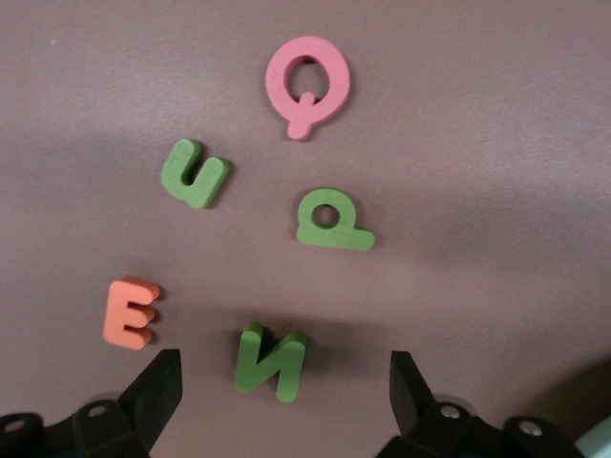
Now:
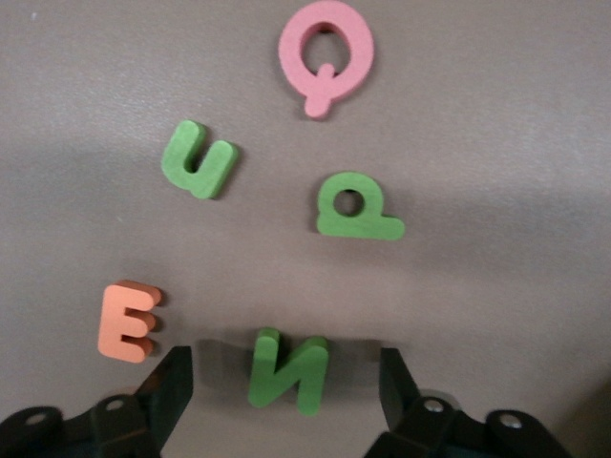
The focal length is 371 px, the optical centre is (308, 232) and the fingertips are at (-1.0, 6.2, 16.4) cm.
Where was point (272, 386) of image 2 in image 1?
[255, 375]
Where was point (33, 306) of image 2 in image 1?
[48, 297]
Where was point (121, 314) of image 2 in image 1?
[124, 307]
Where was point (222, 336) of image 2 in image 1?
[213, 328]
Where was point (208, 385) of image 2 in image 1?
[200, 371]
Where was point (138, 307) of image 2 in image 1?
[139, 301]
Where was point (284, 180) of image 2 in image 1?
[269, 193]
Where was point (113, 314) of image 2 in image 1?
[117, 306]
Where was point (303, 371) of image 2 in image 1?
[282, 363]
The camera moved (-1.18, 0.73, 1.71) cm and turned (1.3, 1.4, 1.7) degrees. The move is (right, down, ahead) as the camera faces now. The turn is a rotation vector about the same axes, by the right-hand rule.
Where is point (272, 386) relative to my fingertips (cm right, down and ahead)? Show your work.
Match in image 1: (255, 375)
Lens distortion: small
With the camera's turn undone = (255, 375) rotated by (-1.3, -1.4, -1.7) degrees = (250, 387)
Parallax in x = 250 − 272 = -22 px
Pixels from centre = 250 − 308 = -58 px
Depth = (focal length × move right − pixels from centre × move ahead) ÷ parallax = (371 × (-1.18) − (-58) × 1.71) ÷ (-22) = (-437.78 − (-99.18)) ÷ (-22) = -338.6 ÷ (-22) = 15.4 cm
Right of the camera = (x − centre x) × depth ÷ focal length = (272 − 308) × 15.4 ÷ 371 = -1.5 cm
Down from the camera = (y − centre y) × depth ÷ focal length = (386 − 232) × 15.4 ÷ 371 = 6.4 cm
From the fingertips = (right, down, depth) − fingertips = (-1.5, 6.4, 15.4) − (-1.0, 6.2, 16.4) = (-0.5, 0.2, -1.0) cm
Between the fingers? yes
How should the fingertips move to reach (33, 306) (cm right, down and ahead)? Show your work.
Match in image 1: (48, 297)
Lens distortion: small
With the camera's turn undone = (48, 297) rotated by (-1.3, -1.4, -1.7) degrees = (35, 315)
Parallax in y = 315 − 306 = 9 px, too small to triangulate
Depth by eye ≈ 15.9 cm
Right of the camera = (x − centre x) × depth ÷ focal length = (33 − 308) × 15.9 ÷ 371 = -11.8 cm
Down from the camera = (y − centre y) × depth ÷ focal length = (306 − 232) × 15.9 ÷ 371 = 3.2 cm
From the fingertips = (right, down, depth) − fingertips = (-11.8, 3.2, 15.9) − (-1.0, 6.2, 16.4) = (-10.8, -3.0, -0.5) cm
Between the fingers? no
